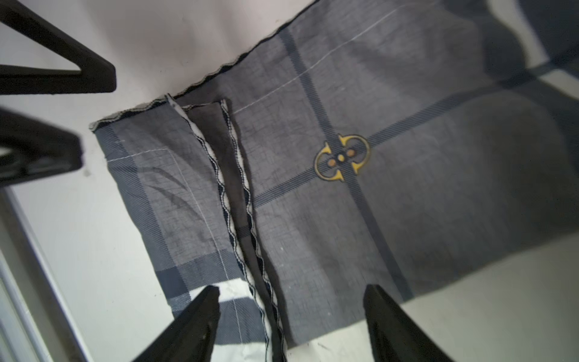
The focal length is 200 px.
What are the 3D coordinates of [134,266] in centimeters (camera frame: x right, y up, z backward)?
(-14.1, -7.3, -18.4)

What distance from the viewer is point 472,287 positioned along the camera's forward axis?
13.9 cm

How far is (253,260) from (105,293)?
156mm

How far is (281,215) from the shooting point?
0.507 feet

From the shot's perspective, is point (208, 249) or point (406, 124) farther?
point (208, 249)

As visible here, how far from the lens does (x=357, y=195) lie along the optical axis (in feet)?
0.47

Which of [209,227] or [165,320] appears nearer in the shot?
[209,227]

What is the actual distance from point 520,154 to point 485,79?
5.0 cm

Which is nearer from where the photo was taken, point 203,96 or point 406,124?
point 406,124

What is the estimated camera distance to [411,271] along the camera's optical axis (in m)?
0.14

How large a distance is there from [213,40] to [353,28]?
10.7cm

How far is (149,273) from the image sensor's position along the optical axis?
181mm

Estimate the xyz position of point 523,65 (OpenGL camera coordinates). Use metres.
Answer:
(0.148, 0.067, -0.127)

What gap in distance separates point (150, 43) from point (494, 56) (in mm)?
253

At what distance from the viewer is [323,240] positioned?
0.490 ft

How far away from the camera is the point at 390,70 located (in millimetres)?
139

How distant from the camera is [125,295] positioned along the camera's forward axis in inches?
7.41
